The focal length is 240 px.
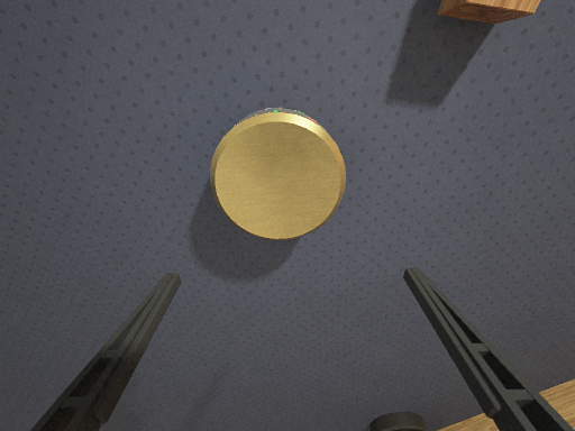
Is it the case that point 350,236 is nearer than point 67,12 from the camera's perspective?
No

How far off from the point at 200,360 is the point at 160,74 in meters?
0.315

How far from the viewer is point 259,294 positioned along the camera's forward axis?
0.242 m

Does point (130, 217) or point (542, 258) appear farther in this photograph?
point (542, 258)

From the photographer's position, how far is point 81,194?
184 mm

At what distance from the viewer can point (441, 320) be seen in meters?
0.064

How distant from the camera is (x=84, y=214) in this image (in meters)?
0.193

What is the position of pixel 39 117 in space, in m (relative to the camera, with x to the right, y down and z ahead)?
(-0.164, -0.065, 0.156)

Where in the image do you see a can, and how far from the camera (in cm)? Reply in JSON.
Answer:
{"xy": [277, 174], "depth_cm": 14.1}

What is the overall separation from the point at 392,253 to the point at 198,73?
0.207 m

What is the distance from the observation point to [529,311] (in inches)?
10.25

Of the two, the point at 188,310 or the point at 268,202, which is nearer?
the point at 268,202

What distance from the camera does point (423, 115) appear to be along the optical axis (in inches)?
6.23

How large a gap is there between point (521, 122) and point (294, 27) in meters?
0.164

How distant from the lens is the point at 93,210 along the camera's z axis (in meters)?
0.191

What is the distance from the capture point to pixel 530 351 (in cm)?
30.0

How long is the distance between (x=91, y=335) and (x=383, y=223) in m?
0.341

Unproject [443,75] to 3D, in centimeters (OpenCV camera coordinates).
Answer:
(9.7, -8.7, 14.7)
